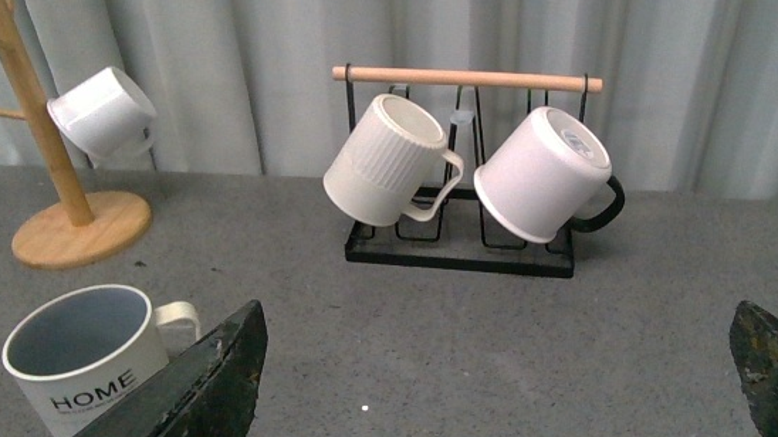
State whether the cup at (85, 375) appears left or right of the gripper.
left

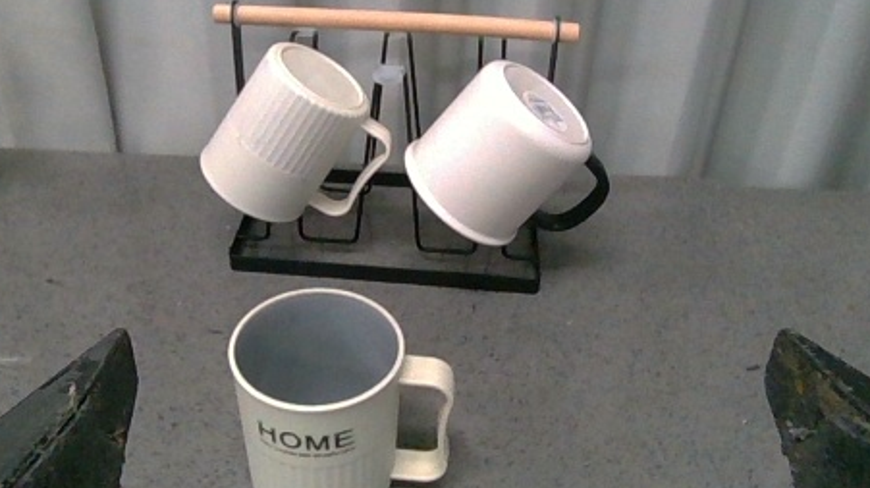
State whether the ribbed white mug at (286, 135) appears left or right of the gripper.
left

